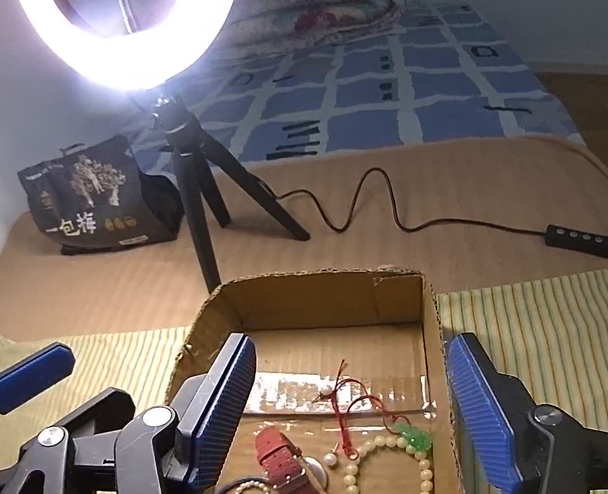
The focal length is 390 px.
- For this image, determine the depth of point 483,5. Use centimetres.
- 115.9 cm
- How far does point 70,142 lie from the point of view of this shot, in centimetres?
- 77.4 cm
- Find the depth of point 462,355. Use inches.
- 4.1 in
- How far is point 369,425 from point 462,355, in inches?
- 6.7 in
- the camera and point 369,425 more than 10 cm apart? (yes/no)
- yes
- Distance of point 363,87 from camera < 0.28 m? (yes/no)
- no
